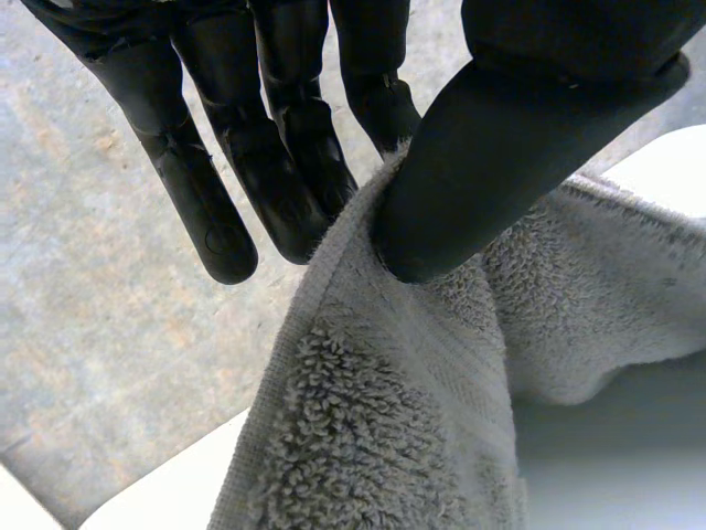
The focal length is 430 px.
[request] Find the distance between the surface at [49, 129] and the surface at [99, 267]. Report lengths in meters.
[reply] 0.175 m
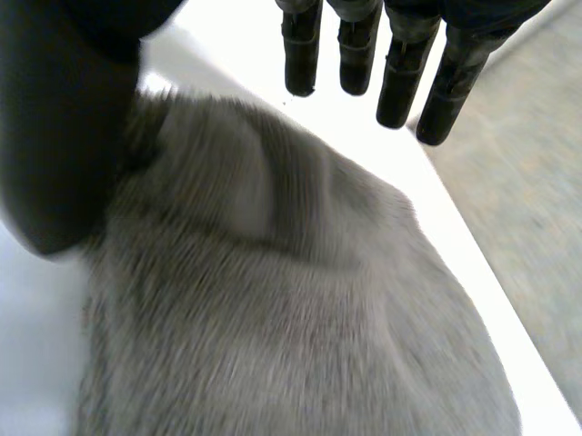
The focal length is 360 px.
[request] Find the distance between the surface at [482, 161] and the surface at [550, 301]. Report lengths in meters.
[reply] 0.290 m
